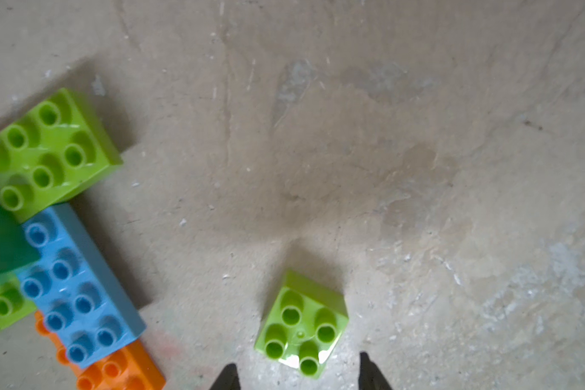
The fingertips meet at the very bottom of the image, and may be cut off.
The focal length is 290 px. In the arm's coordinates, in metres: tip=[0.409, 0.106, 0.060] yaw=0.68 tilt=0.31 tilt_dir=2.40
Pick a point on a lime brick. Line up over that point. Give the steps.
Lime brick: at (306, 320)
Spot straight below the gripper: (302, 333)
Offset right in the image ≈ 0.002 m
Offset up in the image ≈ 0.005 m
Image right, in the arm's axes = (cos(yaw), sin(yaw)) = (cos(0.68), sin(0.68)) = (0.778, 0.629)
Image up, in the arm's axes = (-sin(yaw), cos(yaw)) = (-0.629, 0.778)
Move = offset right × image right + offset up × image up = 0.002 × (0.778, 0.629) + 0.005 × (-0.629, 0.778) = (-0.002, 0.005) m
Target = tip + move = (0.409, 0.106) + (-0.002, 0.005) = (0.407, 0.111) m
Length of the move = √((-0.002)² + 0.005²) = 0.005 m
Lined up before the move (within 0.02 m)? 0.005 < 0.02, so yes
